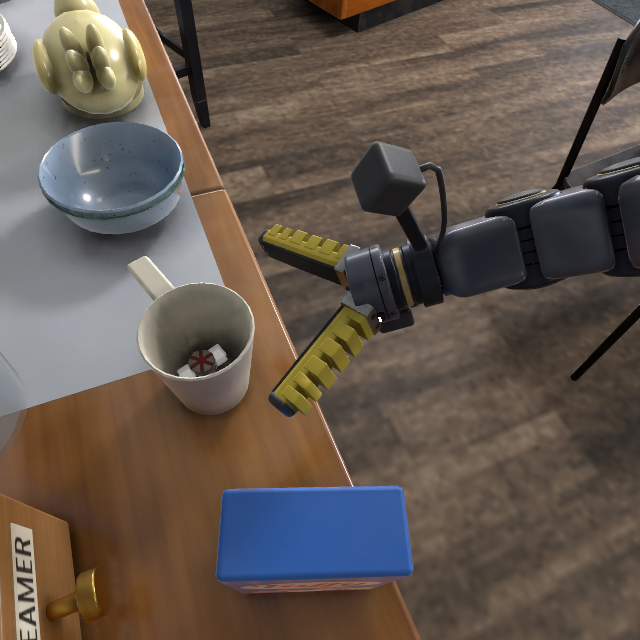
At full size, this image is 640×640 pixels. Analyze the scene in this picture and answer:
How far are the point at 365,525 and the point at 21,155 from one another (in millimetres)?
556

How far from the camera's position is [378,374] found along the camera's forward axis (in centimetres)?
132.3

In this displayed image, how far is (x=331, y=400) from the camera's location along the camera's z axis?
1270 millimetres

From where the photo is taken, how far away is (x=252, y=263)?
18.11 inches

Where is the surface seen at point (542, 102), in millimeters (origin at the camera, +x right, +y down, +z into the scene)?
(1043, -1019, 2146)

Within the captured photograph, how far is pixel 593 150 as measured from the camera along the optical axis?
77.43 inches

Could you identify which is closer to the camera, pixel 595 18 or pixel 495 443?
pixel 495 443

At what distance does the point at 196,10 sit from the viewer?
7.969ft

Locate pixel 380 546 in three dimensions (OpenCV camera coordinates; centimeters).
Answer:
(2.8, 10.5, 21.3)

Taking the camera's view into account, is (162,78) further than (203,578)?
Yes

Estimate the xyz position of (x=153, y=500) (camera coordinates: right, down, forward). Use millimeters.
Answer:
(-122, 132, 334)

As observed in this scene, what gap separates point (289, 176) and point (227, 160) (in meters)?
0.26

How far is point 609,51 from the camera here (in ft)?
8.05

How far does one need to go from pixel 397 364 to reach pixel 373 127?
44.83 inches

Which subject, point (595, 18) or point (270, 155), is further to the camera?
point (595, 18)

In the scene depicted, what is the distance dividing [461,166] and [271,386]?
172.9 cm

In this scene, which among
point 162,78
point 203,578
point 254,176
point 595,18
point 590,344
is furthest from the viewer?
point 595,18

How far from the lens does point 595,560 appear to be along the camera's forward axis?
108.9cm

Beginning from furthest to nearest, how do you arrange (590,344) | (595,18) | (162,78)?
(595,18) > (590,344) > (162,78)

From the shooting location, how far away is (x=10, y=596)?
0.22 metres

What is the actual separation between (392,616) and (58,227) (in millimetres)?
461

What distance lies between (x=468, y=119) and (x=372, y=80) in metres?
0.49

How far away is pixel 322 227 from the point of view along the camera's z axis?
162.6cm
